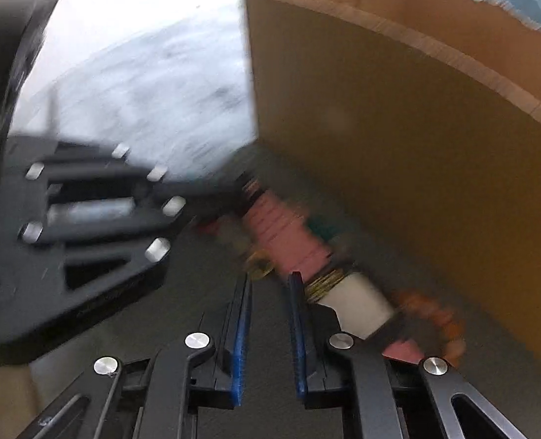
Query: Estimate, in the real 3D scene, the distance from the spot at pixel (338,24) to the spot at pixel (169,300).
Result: Approx. 14.8 centimeters
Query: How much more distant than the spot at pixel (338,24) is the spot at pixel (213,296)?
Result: Approx. 5.4 centimeters
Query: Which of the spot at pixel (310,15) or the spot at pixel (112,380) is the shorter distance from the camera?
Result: The spot at pixel (112,380)
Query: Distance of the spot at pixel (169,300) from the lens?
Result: Approx. 14.7 centimeters
